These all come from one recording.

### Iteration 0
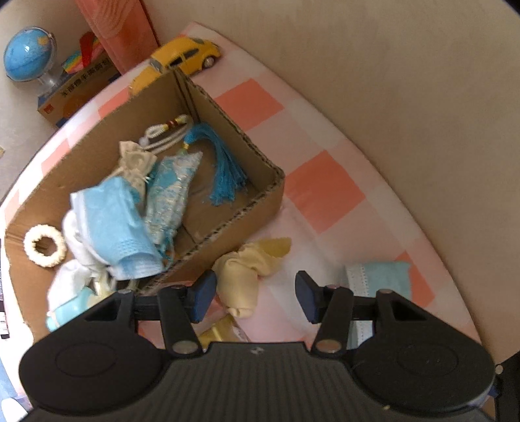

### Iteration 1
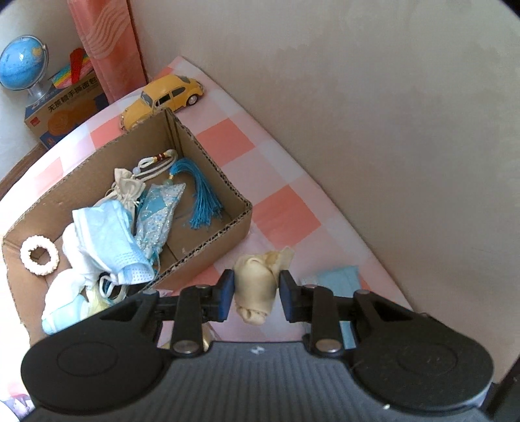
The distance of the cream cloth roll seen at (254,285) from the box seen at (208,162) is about 4 inches.
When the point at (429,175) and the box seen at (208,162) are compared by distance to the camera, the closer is the point at (429,175).
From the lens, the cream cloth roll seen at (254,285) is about 6 inches away.
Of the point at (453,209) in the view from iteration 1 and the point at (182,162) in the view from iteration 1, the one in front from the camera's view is the point at (453,209) in the view from iteration 1.
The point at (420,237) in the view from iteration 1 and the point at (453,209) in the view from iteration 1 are 2 inches apart.
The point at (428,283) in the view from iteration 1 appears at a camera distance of 8 inches.
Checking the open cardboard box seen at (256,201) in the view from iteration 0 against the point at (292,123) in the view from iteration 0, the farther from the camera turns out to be the point at (292,123) in the view from iteration 0.
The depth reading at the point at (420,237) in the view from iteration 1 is 7 inches.
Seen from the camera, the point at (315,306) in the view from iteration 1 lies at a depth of 3 inches.
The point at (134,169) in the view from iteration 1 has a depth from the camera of 8 inches.
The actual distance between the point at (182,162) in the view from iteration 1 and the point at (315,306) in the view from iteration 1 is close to 8 inches.
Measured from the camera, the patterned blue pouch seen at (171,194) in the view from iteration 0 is 7 inches away.
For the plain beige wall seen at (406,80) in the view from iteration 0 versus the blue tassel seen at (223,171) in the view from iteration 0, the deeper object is the blue tassel.
